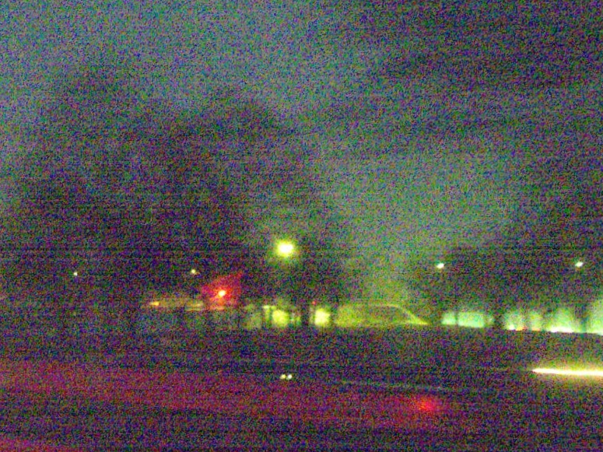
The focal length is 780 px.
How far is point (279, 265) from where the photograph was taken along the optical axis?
3738 cm

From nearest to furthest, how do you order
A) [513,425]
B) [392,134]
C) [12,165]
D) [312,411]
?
[392,134] → [513,425] → [312,411] → [12,165]

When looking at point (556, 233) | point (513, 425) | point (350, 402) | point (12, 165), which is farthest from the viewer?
point (556, 233)

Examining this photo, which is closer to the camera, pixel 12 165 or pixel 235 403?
pixel 235 403

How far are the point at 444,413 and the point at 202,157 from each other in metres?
25.2

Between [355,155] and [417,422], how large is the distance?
189 inches

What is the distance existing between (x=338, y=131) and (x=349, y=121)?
0.37m

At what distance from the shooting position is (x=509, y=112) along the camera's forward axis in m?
9.14

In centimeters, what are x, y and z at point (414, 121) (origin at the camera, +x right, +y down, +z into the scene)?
(126, -117, 970)

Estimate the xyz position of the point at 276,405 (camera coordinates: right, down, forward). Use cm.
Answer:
(-44, 312, 1392)

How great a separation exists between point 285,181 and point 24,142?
1290 cm

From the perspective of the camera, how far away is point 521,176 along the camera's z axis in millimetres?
10118

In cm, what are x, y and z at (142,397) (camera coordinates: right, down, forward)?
(-302, 320, 1450)

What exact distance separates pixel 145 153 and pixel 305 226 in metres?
8.96

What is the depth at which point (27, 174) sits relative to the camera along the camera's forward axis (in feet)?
116

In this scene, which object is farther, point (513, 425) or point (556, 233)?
point (556, 233)

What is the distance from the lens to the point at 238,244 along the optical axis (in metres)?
38.4

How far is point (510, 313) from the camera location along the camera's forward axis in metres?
70.7

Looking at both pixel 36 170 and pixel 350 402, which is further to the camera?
pixel 36 170

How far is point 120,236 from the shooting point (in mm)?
32996

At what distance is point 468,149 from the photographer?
8.97 meters

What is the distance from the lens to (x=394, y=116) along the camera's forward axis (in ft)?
30.6

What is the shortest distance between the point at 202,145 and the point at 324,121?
90.1 feet
